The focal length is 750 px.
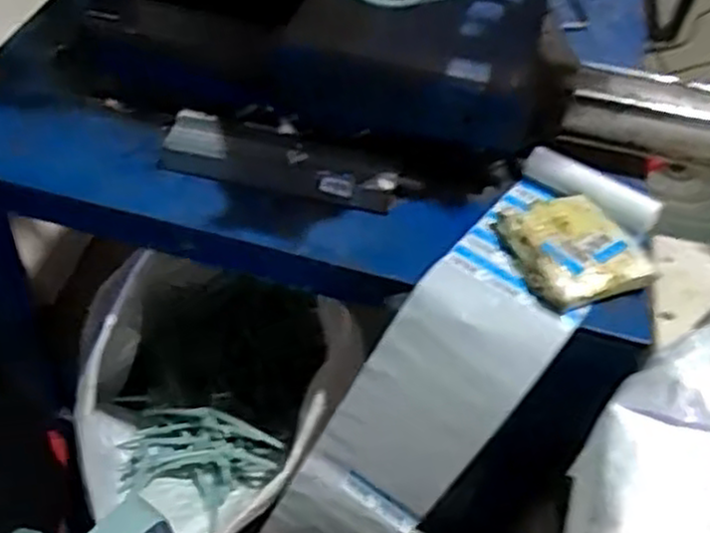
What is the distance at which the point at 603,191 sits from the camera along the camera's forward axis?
2.154 ft

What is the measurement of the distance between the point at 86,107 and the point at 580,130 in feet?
1.49

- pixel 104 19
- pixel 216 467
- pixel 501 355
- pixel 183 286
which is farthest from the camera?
pixel 183 286

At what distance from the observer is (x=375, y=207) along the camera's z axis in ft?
2.10

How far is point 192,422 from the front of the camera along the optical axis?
867mm

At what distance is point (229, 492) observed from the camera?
87.4cm

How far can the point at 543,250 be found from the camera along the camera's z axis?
1.958ft

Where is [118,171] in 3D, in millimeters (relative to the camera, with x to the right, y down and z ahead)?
(-210, -84, 647)

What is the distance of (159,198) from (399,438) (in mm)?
283

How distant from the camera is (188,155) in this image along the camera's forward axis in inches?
25.21

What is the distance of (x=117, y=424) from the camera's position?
94.4 cm

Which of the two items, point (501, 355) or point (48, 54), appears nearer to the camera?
point (501, 355)

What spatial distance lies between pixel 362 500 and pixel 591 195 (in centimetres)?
33.0

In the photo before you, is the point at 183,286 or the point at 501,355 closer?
the point at 501,355

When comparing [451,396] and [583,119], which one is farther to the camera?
[583,119]

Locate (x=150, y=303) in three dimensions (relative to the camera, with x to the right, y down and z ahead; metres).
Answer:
(-0.288, 0.052, 1.032)

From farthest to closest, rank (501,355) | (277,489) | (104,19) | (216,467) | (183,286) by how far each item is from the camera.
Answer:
(183,286), (216,467), (277,489), (104,19), (501,355)

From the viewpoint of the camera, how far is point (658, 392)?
418 mm

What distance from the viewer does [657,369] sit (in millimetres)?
421

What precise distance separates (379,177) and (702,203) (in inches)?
49.82

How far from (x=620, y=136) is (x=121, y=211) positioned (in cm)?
43.4

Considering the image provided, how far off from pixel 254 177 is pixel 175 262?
47.8cm

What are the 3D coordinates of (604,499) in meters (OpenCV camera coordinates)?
(0.130, 0.123, 0.414)
